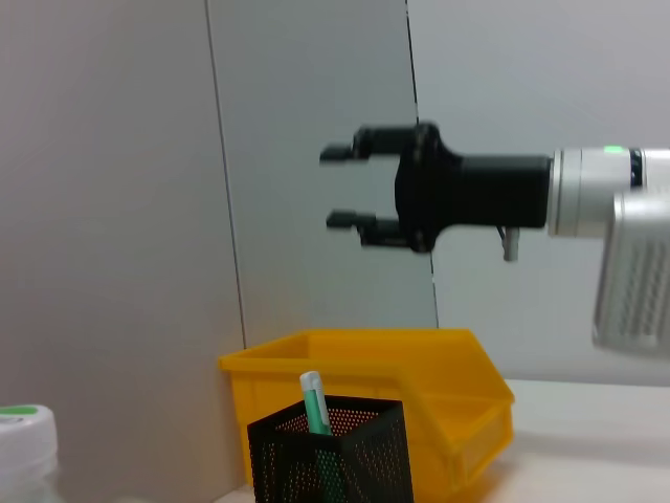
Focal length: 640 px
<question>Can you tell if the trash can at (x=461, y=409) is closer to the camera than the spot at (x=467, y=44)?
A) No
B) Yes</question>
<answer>B</answer>
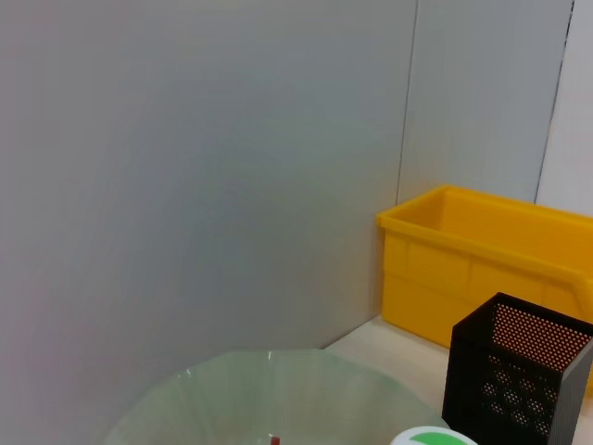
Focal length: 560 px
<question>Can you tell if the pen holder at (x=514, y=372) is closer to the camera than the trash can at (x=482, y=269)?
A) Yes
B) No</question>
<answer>A</answer>
